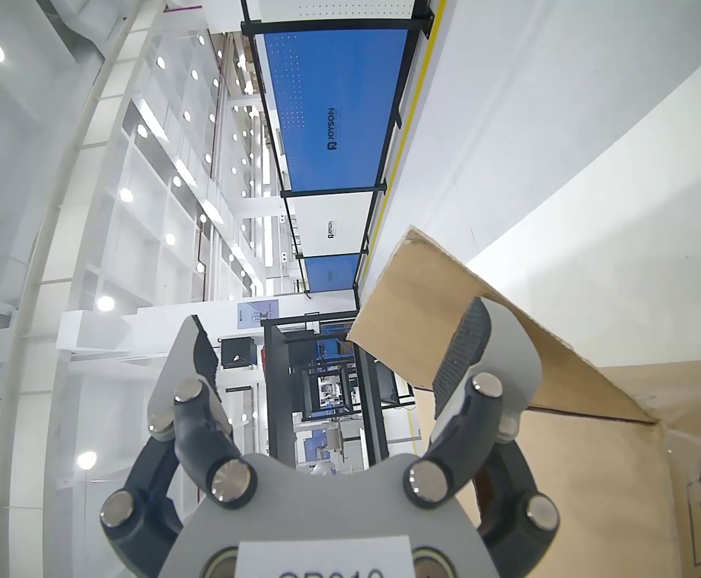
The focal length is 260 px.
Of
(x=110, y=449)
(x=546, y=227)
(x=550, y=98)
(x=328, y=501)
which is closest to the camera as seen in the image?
(x=328, y=501)

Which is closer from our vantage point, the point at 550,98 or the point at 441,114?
the point at 550,98

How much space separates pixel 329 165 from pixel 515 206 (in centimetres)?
175.2

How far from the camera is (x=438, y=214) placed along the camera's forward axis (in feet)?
5.937

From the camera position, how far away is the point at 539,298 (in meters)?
0.336

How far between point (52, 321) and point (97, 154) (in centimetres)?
206.2

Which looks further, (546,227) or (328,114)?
(328,114)

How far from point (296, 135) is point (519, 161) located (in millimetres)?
1683

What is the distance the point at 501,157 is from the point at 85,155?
4502 mm

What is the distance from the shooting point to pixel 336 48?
1.635 meters

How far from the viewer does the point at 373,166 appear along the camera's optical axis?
2.482m

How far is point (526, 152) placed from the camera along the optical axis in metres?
1.000

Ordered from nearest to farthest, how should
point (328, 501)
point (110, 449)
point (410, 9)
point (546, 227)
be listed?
point (328, 501) → point (546, 227) → point (410, 9) → point (110, 449)

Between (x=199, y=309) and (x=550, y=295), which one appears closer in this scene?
(x=550, y=295)

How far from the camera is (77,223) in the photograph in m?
2.876

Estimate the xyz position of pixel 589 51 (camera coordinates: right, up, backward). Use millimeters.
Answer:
(739, 709, -686)

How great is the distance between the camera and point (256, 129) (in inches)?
248.87

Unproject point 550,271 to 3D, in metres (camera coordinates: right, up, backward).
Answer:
(0.251, 0.018, -0.312)

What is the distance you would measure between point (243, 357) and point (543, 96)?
13.651ft

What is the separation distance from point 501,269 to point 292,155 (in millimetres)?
2249

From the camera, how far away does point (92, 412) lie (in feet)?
10.942

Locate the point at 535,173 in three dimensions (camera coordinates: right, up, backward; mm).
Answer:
(731, 429, -967)

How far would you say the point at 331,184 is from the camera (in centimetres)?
262.6
